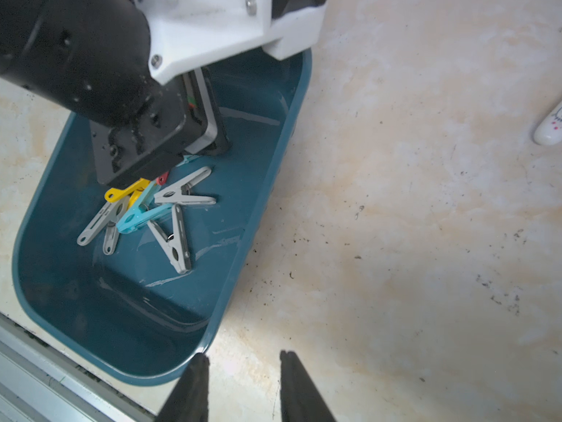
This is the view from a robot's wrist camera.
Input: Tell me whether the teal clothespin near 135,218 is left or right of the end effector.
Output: Left.
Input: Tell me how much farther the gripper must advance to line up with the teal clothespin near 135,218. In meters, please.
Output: ~0.132 meters.
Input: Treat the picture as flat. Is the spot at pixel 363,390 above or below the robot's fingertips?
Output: Below.
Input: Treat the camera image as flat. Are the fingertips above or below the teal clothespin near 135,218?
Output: Below.
